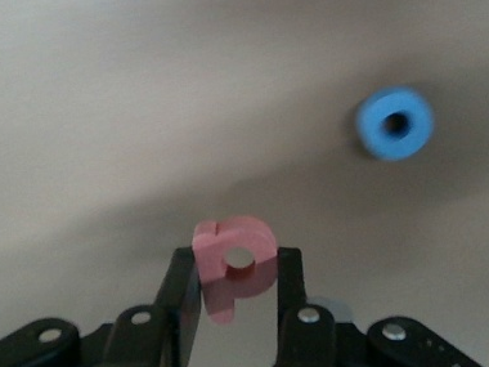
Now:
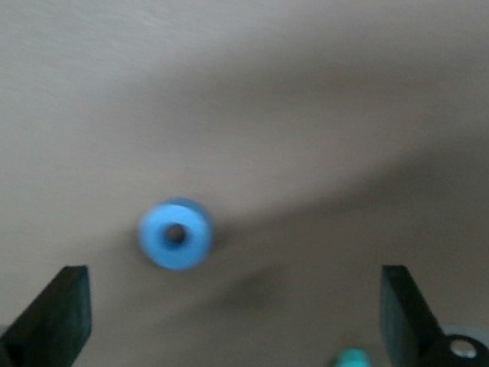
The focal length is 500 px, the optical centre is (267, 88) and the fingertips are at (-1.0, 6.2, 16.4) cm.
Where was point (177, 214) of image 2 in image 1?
[396, 103]
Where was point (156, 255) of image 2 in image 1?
[377, 147]
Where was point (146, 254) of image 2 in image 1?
[365, 147]
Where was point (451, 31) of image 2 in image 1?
out of view
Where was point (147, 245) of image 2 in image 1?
[366, 135]
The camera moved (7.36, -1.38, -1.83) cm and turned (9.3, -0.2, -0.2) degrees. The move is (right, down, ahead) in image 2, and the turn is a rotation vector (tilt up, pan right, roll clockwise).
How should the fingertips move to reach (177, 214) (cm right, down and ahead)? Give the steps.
Match in image 1: (396, 103)
Lens distortion: small
Without the rotation = (396, 103) rotated by (-9.3, 0.2, 0.2) degrees = (400, 186)
Disparity in x = 400 - 177 = 223 px
Pixels from centre = 400 - 267 = 133 px
Depth = (focal length * move right - pixels from centre * move ahead) / disparity = (500 * 7.36 - 133 * (-1.83)) / 223 = (3680 - (-243.39)) / 223 = 3923.39 / 223 = 17.6 cm
Right of the camera = (x - centre x) * depth / focal length = (177 - 267) * 17.6 / 500 = -3.2 cm
Down from the camera = (y - centre y) * depth / focal length = (214 - 88) * 17.6 / 500 = 4.4 cm
Offset = (right, down, depth) - fingertips = (-3.2, 4.4, 17.6) - (-1.0, 6.2, 16.4) = (-2.2, -1.8, 1.2) cm
Between the fingers? maybe
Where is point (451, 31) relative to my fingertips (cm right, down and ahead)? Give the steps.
Match in image 1: out of view, so can't triangulate
Depth ≈ 18.4 cm
Right of the camera = (x - centre x) * depth / focal length = (451 - 267) * 18.4 / 500 = 6.8 cm
Down from the camera = (y - centre y) * depth / focal length = (31 - 88) * 18.4 / 500 = -2.1 cm
Offset = (right, down, depth) - fingertips = (6.8, -2.1, 18.4) - (-1.0, 6.2, 16.4) = (7.8, -8.3, 2.0) cm
Between the fingers? no
